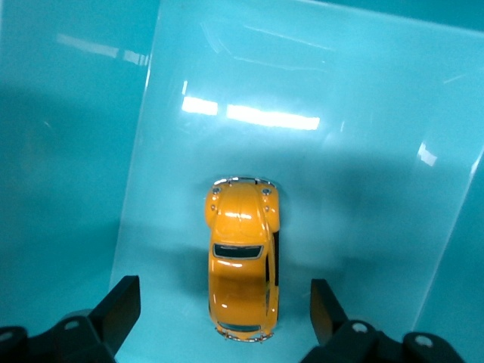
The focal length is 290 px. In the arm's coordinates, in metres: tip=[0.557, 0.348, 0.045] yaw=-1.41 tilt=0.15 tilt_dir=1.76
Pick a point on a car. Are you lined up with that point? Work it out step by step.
Car: pixel (240, 204)
Spot straight below the gripper: (230, 286)
Gap right in the picture: about 0.006 m
Gap up in the picture: about 0.048 m
Picture right, in the arm's axes = (cos(yaw), sin(yaw)) = (cos(-1.41), sin(-1.41)) = (0.160, -0.987)
Picture up, in the arm's axes = (-sin(yaw), cos(yaw)) = (0.987, 0.160)
Move = gap right * picture right + gap up * picture up = 0.006 * (0.160, -0.987) + 0.048 * (0.987, 0.160) = (0.048, 0.002) m
Target = tip + move = (0.557, 0.348) + (0.048, 0.002) = (0.605, 0.350) m
Length of the move = sqrt(0.048^2 + 0.002^2) = 0.048 m
Lined up (within 0.02 m)? 0.048 >= 0.02, so no
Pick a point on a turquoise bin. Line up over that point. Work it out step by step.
Turquoise bin: pixel (346, 102)
Spot straight below the gripper: (230, 286)
Gap right in the picture: about 0.072 m
Gap up in the picture: about 0.111 m
Picture right, in the arm's axes = (cos(yaw), sin(yaw)) = (cos(-1.41), sin(-1.41)) = (0.160, -0.987)
Picture up, in the arm's axes = (-sin(yaw), cos(yaw)) = (0.987, 0.160)
Move = gap right * picture right + gap up * picture up = 0.072 * (0.160, -0.987) + 0.111 * (0.987, 0.160) = (0.121, -0.053) m
Target = tip + move = (0.557, 0.348) + (0.121, -0.053) = (0.678, 0.295) m
Length of the move = sqrt(0.121^2 + (-0.053)^2) = 0.132 m
Lined up before moving (within 0.02 m)? 0.132 >= 0.02, so no
